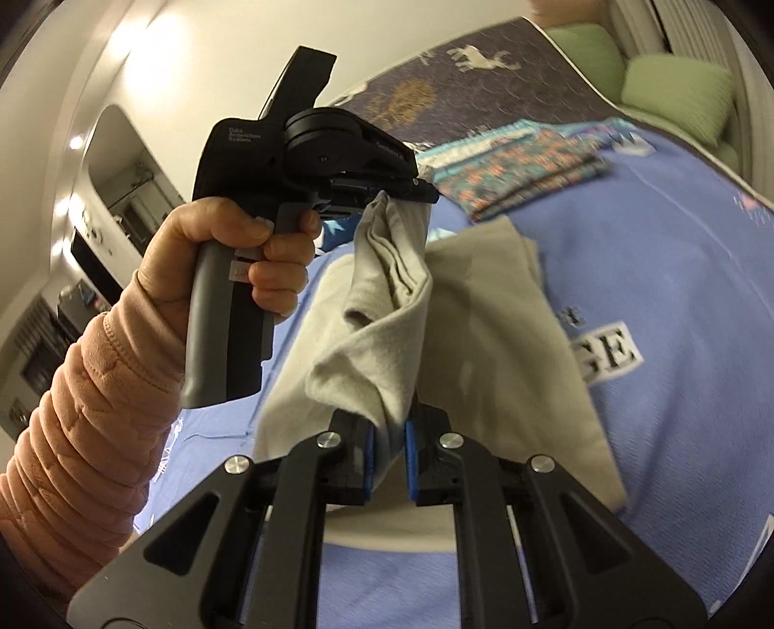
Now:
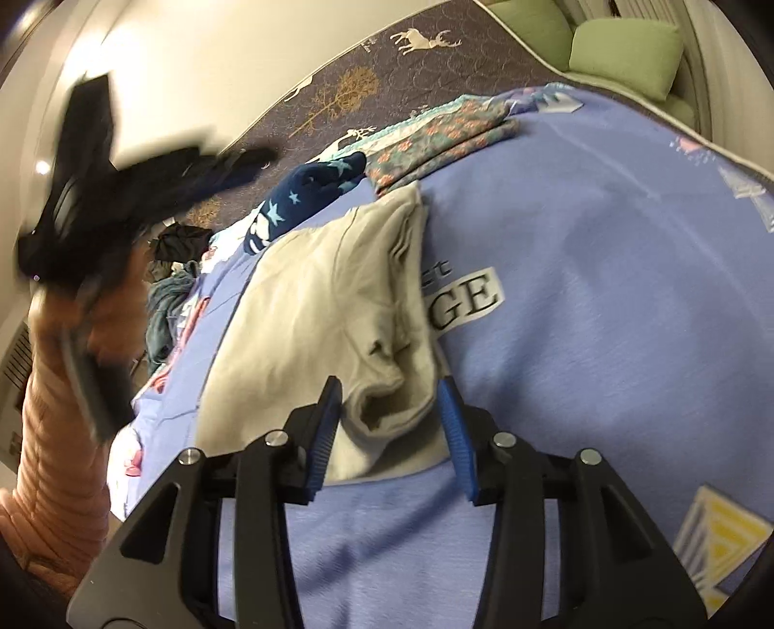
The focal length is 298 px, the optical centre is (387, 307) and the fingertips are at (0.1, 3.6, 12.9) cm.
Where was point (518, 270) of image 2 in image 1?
[649, 329]
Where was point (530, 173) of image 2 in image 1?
[630, 220]
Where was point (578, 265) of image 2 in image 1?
[700, 330]
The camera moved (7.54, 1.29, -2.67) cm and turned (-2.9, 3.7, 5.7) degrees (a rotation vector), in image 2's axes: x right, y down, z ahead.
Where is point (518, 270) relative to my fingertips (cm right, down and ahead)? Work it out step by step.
Same point in image 1: (649, 329)
Lens distortion: too large to triangulate
Estimated depth ~ 17.2 cm
Right of the camera ~ 8.1 cm
Down from the camera ~ -2.3 cm
From the fingertips = (right, down, depth) - fingertips = (8.1, -2.3, 17.2) - (0.1, 3.6, 12.9) = (8.0, -5.9, 4.3) cm
Is that point where the fingertips would close? no
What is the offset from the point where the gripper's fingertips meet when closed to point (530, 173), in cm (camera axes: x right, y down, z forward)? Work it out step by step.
Same point in image 1: (630, 220)
Lens distortion: too large to triangulate
Estimated depth ~ 23.7 cm
Right of the camera ~ 13.5 cm
Down from the camera ~ -12.6 cm
From the fingertips = (right, down, depth) - fingertips = (13.5, -12.6, 23.7) - (0.1, 3.6, 12.9) = (13.4, -16.2, 10.8) cm
Is that point where the fingertips would close? no
